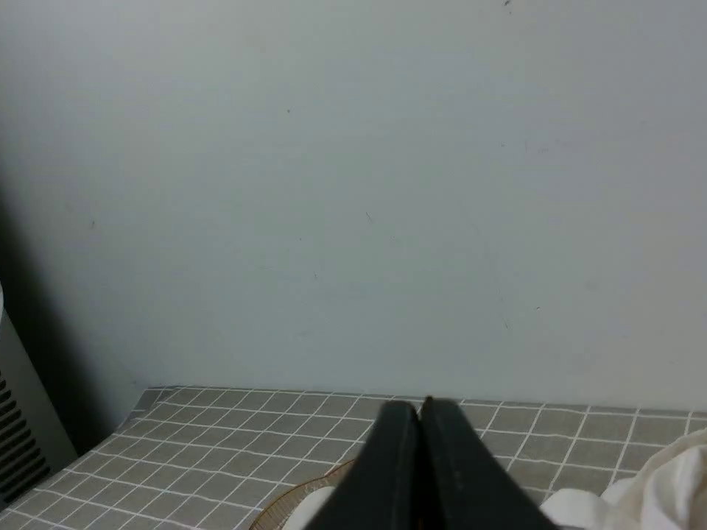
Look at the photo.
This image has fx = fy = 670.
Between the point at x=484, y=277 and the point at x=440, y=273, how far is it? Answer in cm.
approximately 5 cm
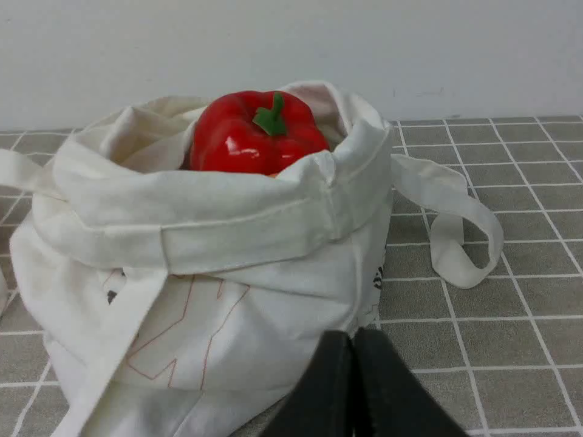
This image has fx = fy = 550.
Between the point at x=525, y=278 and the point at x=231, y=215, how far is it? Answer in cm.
approximately 23 cm
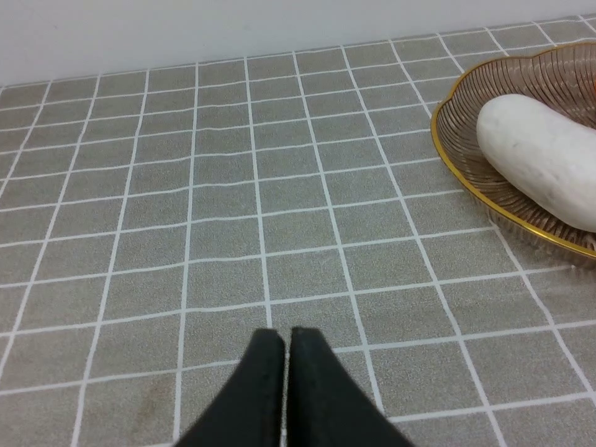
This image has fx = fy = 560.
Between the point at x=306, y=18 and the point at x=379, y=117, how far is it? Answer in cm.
approximately 15 cm
